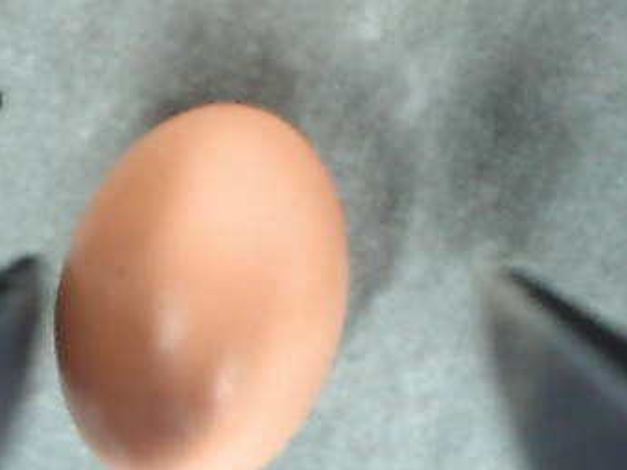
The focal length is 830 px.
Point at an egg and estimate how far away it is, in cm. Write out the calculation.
Pixel: (201, 293)
Edges: (66, 258), (337, 342)
Size in the image = √((337 − 66)² + (342 − 258)²) = 284 px
Real size ≈ 4.2 cm
Depth = focal length × real size ÷ size in the image = 830 × 4.2 ÷ 284 = 12.3 cm
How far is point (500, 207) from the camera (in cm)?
14.3
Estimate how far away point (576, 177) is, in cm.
14.2
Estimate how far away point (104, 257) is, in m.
0.117
